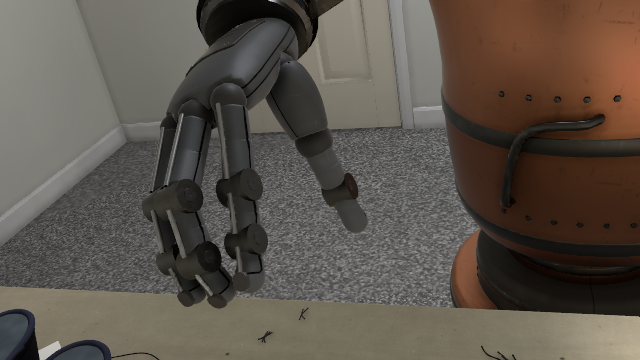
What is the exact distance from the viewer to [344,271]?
1.811m

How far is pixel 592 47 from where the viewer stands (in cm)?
56.1

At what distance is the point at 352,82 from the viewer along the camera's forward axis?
2629mm

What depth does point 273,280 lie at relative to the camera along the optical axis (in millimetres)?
1831

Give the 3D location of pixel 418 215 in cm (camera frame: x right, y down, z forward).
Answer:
(34.2, 12.3, 201.7)

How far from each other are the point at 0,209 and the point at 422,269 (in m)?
1.710

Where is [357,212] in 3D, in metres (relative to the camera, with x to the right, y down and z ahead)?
(0.019, 0.017, 0.295)

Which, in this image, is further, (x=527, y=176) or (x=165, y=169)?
(x=527, y=176)

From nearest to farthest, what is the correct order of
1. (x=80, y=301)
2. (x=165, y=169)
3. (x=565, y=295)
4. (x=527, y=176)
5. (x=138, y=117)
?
1. (x=165, y=169)
2. (x=80, y=301)
3. (x=527, y=176)
4. (x=565, y=295)
5. (x=138, y=117)

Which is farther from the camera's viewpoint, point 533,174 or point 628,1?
point 533,174

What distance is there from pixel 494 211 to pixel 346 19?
1.919 meters

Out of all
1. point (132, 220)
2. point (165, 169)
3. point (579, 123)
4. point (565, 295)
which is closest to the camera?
point (165, 169)

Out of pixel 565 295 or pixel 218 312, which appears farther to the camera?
pixel 565 295

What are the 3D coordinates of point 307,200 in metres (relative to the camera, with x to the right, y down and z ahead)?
(-0.048, 0.079, 2.238)

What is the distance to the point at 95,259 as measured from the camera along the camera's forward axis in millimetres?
2120

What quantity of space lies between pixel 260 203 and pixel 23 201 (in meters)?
1.026

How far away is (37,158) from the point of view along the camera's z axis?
253.5 cm

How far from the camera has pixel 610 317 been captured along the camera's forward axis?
472mm

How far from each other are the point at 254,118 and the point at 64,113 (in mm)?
878

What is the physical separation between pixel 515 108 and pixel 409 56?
1.936m

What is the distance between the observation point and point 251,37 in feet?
0.874

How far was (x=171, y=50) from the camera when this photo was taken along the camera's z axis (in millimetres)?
2784

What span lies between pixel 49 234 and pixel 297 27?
2332 mm
